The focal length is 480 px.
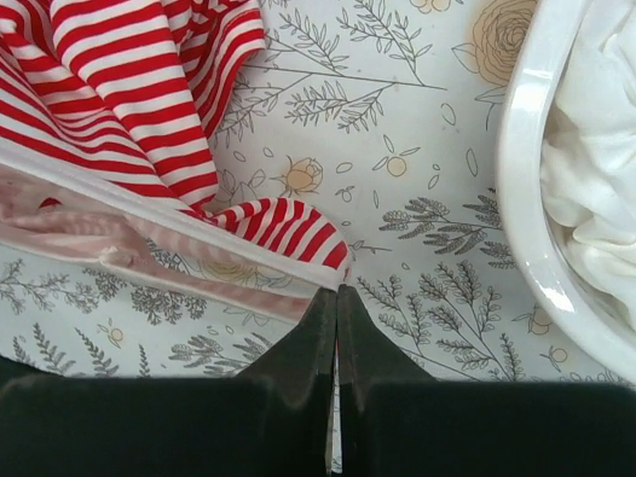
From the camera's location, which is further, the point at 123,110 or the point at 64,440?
the point at 123,110

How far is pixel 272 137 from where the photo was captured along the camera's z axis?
0.24 metres

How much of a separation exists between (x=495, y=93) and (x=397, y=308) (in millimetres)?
111

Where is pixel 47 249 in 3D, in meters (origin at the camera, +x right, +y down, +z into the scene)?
(-0.119, 0.005, 0.215)

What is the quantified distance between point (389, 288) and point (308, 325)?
134 mm

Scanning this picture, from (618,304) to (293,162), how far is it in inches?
6.12

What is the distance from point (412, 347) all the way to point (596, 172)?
13.3 centimetres

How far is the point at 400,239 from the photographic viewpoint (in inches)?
9.07

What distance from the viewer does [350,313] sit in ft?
0.38

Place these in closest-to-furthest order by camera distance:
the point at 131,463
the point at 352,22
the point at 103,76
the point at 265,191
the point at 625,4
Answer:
the point at 131,463, the point at 625,4, the point at 103,76, the point at 352,22, the point at 265,191

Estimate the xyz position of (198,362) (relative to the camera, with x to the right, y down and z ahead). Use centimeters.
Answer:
(-6.7, 7.0, 27.1)

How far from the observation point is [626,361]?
13.0cm

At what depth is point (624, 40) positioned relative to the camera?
0.12 metres

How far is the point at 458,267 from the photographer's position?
225 mm

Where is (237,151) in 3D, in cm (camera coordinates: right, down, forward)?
(-4.1, -4.5, 24.5)

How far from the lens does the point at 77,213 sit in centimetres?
20.9

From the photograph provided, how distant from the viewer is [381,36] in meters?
0.22

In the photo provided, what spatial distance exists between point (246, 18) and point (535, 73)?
0.14m

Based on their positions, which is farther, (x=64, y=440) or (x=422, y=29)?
(x=422, y=29)

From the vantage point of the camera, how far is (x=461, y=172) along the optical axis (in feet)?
0.72

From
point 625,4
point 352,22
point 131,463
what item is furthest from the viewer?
point 352,22

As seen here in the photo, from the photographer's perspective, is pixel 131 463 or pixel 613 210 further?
pixel 613 210

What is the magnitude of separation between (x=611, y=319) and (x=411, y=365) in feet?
0.28
